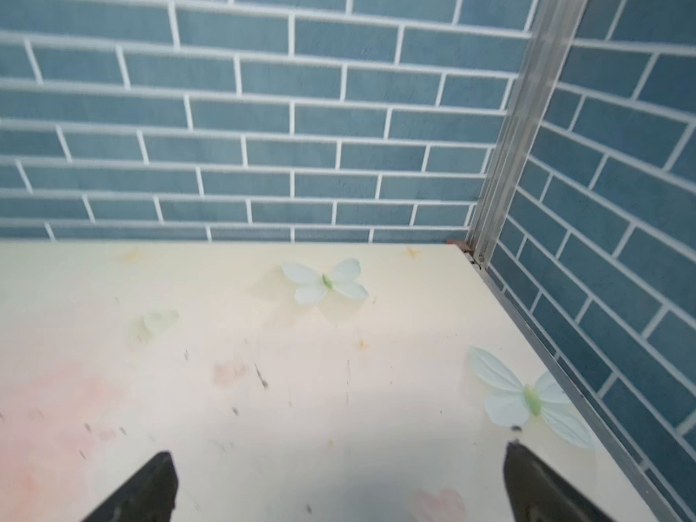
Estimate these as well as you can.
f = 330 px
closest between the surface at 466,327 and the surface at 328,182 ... The surface at 466,327.
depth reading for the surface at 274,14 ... 346 millimeters.
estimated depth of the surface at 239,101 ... 384 millimeters.
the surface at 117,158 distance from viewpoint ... 401 millimeters.
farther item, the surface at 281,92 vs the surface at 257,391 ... The surface at 281,92.
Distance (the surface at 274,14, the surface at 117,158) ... 250 millimeters.
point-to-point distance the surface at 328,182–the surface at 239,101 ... 141 millimeters.
